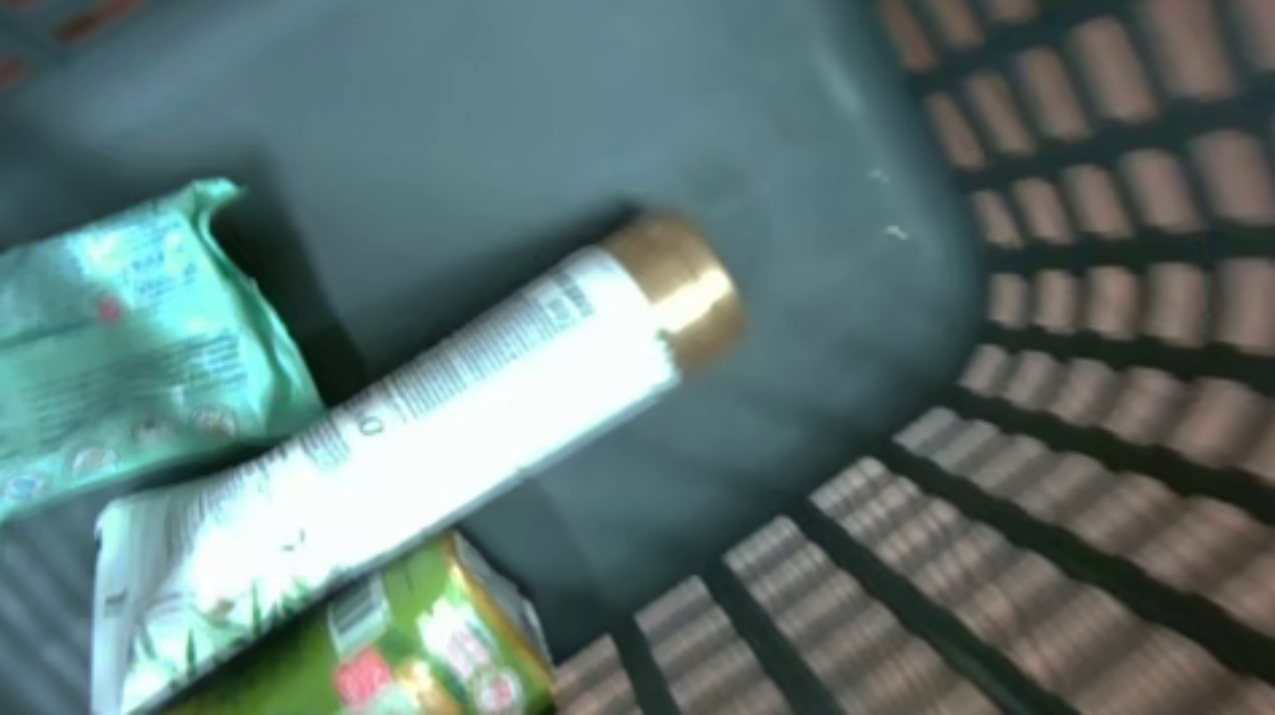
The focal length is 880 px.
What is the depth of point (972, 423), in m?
0.288
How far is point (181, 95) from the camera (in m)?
0.254
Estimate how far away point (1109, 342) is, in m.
0.259
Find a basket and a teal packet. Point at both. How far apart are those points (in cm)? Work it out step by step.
Basket: at (1098, 466), depth ~ 23.7 cm
Teal packet: at (76, 361), depth ~ 24.1 cm
Difference across the image ~ 28.4 cm
Depth difference = 24.1 - 23.7 = 0.4 cm
Distance = sqrt(difference across the image**2 + depth difference**2) = sqrt(28.4**2 + 0.4**2) = 28.4 cm
